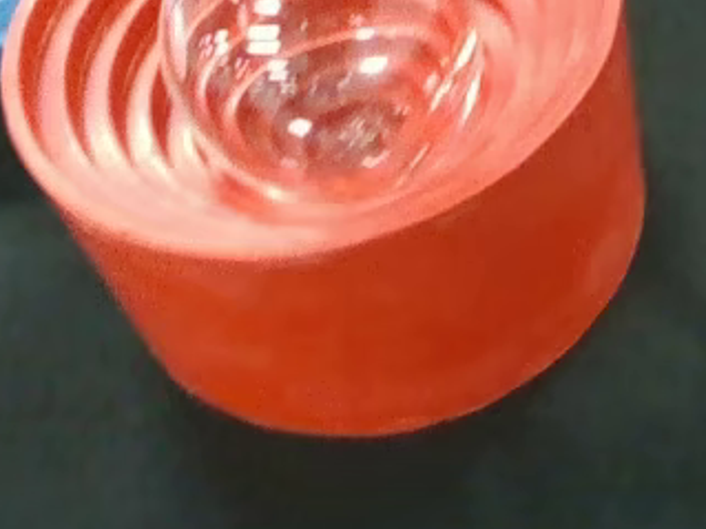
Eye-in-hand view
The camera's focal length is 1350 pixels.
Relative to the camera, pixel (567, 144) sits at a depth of 179 mm.
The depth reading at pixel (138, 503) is 212 mm.
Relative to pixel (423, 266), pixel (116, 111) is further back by 31 mm.
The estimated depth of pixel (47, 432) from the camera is 223 mm.
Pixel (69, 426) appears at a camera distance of 223 mm.
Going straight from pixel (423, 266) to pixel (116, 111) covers 60 mm.
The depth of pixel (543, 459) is 201 mm.
